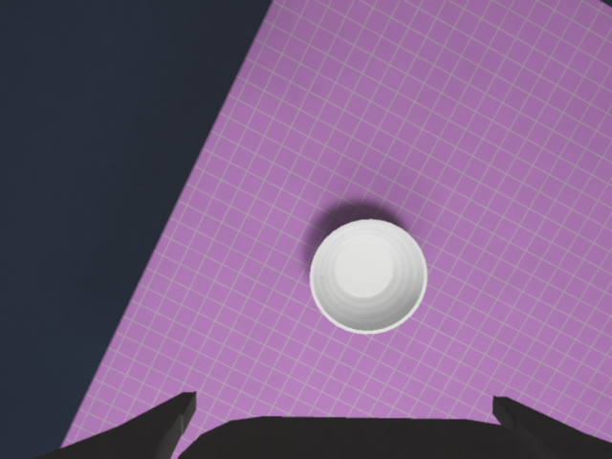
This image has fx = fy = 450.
The estimated distance from the bowl near [368, 276] to the point at [182, 122] is 923 millimetres.
Weighing the point at [171, 139] against the bowl near [368, 276] for camera distance, the nearer is the bowl near [368, 276].
The point at [600, 163] has a depth from the camera of 449 millimetres.
Along the optical axis, the point at [50, 347] lies beyond the point at [417, 363] by 830 millimetres.
From the viewpoint of this photo, the point at [182, 122] is 1221 millimetres away.
